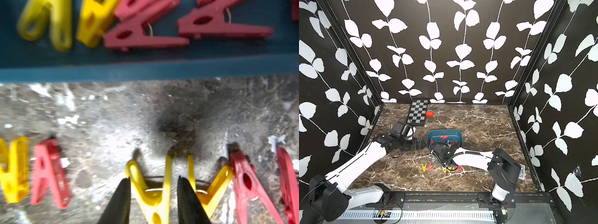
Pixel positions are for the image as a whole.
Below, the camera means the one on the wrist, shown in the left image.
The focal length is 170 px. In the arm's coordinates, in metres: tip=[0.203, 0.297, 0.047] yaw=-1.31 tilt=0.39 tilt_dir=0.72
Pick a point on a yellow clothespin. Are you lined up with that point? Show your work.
Yellow clothespin: at (157, 205)
Spot straight below the gripper: (162, 150)
Error right in the image ~ -0.002 m
Error up in the image ~ -0.032 m
Image right, in the arm's axes = (cos(yaw), sin(yaw)) = (cos(-1.31), sin(-1.31)) = (0.258, -0.966)
Image up, in the arm's axes = (-sin(yaw), cos(yaw)) = (0.966, 0.258)
Move = error right * image right + error up * image up = -0.002 * (0.258, -0.966) + (-0.032) * (0.966, 0.258) = (-0.031, -0.006) m
New position = tip + move = (0.203, 0.297) + (-0.031, -0.006) = (0.172, 0.291) m
Distance to move = sqrt((-0.031)**2 + (-0.006)**2) = 0.032 m
Lined up (within 0.02 m)? 0.032 >= 0.02, so no
